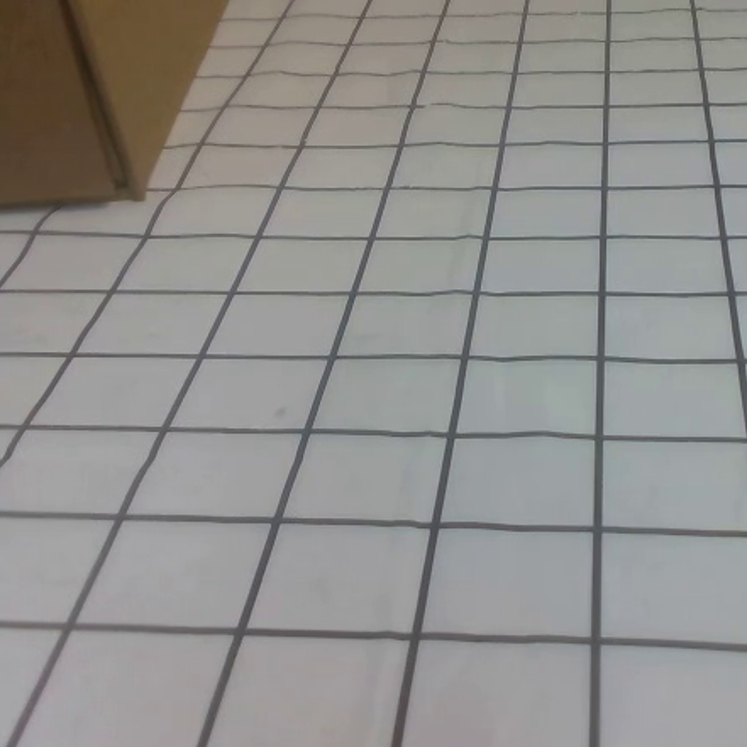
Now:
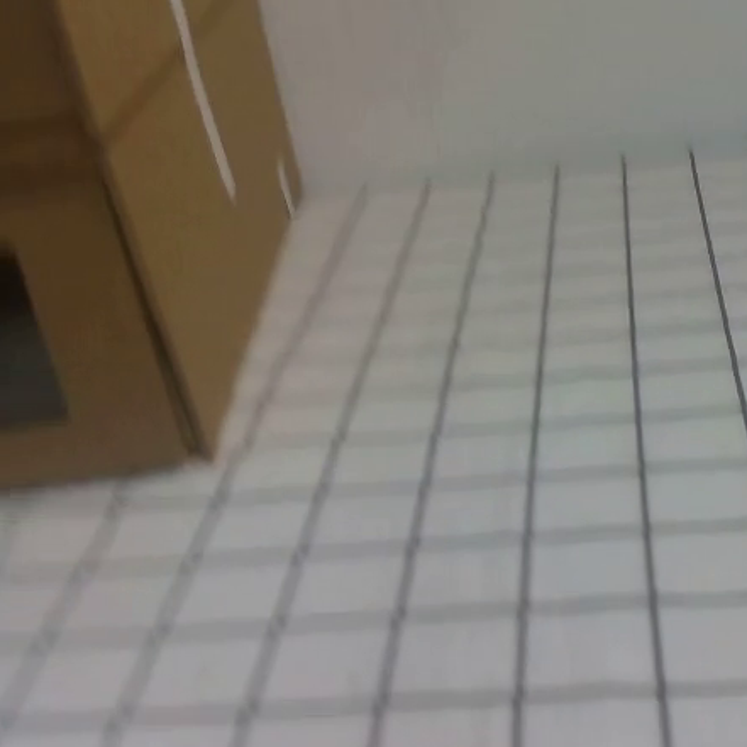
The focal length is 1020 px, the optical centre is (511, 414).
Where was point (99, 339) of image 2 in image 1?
[16, 46]
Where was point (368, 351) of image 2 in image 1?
[317, 99]
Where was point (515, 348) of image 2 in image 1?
[478, 108]
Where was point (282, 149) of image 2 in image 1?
out of view
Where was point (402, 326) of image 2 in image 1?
[356, 75]
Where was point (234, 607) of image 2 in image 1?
[162, 349]
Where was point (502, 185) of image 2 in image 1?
out of view
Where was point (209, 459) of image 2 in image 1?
[138, 199]
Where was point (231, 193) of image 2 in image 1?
out of view
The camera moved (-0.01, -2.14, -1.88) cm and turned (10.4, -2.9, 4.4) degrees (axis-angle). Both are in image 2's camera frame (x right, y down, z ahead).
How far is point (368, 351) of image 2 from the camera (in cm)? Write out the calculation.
In image 1: (317, 99)
Lens distortion: small
With the camera's turn undone = (317, 99) rotated by (-10.4, 2.9, -4.4) degrees = (361, 308)
Disparity in y = 308 - 351 = -43 px
Pixels from centre = 308 - 414 = -106 px
Depth = (focal length * move down - pixels from centre * move ahead) / disparity = (1020 * (-2.14) - (-106) * (-1.88)) / (-43) = (-2182.8 - 199.28) / (-43) = -2382.08 / (-43) = 55.4 cm
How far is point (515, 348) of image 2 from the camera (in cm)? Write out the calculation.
In image 1: (478, 108)
Lens distortion: small
With the camera's turn undone = (478, 108) rotated by (-10.4, 2.9, -4.4) degrees = (514, 303)
Disparity in y = 303 - 348 = -45 px
Pixels from centre = 303 - 414 = -111 px
Depth = (focal length * move down - pixels from centre * move ahead) / disparity = (1020 * (-2.14) - (-111) * (-1.88)) / (-45) = (-2182.8 - 208.68) / (-45) = -2391.48 / (-45) = 53.1 cm
